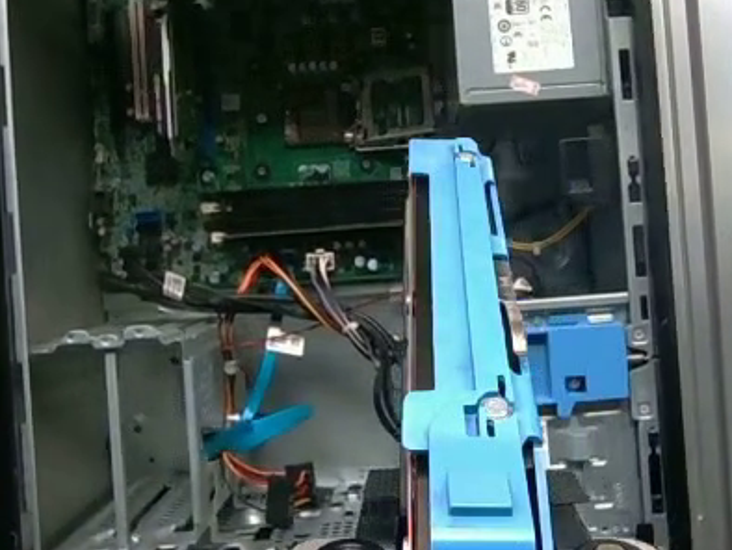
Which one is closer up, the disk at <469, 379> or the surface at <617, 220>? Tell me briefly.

The disk at <469, 379>.

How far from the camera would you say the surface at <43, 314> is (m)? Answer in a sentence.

That's 0.431 meters.

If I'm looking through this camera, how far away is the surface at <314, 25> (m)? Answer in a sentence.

I'd estimate 0.522 meters.

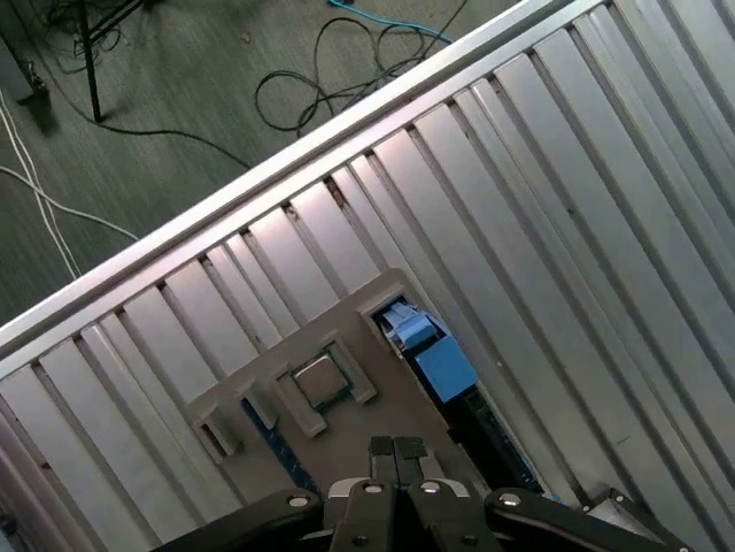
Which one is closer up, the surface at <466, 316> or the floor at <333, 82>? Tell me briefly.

The surface at <466, 316>.

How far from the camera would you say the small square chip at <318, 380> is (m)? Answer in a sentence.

That's 0.354 meters.

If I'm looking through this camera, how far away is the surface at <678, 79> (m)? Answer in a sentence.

I'd estimate 0.382 meters.

